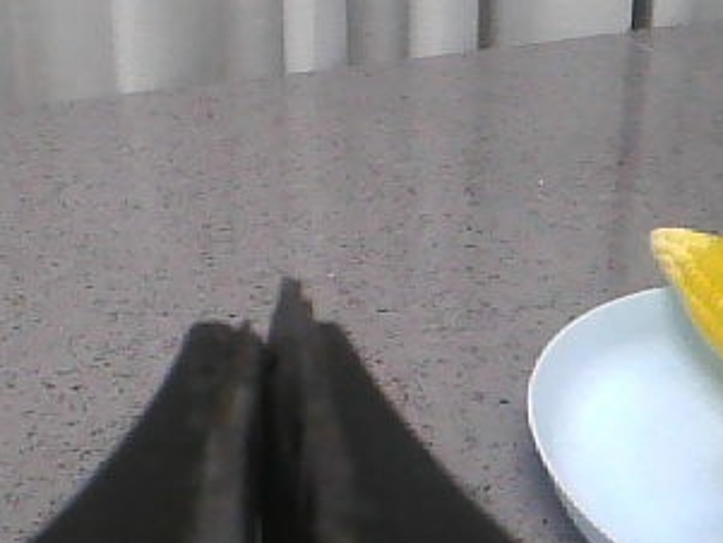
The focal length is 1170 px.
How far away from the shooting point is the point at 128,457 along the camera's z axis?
0.091 meters

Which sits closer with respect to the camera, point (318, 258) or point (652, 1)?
point (318, 258)

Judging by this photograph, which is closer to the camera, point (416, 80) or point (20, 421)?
point (20, 421)

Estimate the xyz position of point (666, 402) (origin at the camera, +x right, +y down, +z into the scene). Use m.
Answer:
(0.103, 0.044, 0.420)

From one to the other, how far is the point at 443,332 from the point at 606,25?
411 mm

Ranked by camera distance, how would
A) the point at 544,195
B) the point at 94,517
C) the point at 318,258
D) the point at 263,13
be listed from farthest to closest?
the point at 263,13
the point at 544,195
the point at 318,258
the point at 94,517

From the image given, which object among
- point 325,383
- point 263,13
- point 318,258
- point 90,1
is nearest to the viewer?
point 325,383

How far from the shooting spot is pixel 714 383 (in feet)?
1.411

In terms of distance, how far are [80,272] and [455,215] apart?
0.575 feet

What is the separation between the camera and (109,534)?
7.7 centimetres

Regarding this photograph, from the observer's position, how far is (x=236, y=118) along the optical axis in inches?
26.18

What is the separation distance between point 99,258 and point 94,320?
5.4cm

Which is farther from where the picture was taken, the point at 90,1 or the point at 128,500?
the point at 90,1

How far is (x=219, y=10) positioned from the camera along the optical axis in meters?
0.730

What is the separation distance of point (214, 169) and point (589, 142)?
0.199 meters

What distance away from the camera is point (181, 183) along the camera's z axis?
1.924ft

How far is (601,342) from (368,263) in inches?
4.68

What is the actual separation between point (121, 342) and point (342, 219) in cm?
13.6

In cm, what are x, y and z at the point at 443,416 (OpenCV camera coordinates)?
(2.8, 4.9, 41.8)

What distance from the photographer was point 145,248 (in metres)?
0.525

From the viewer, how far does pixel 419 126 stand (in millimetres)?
653

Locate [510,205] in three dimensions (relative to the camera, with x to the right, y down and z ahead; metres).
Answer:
(0.070, -0.032, 0.564)

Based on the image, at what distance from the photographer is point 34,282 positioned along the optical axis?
1.637 feet
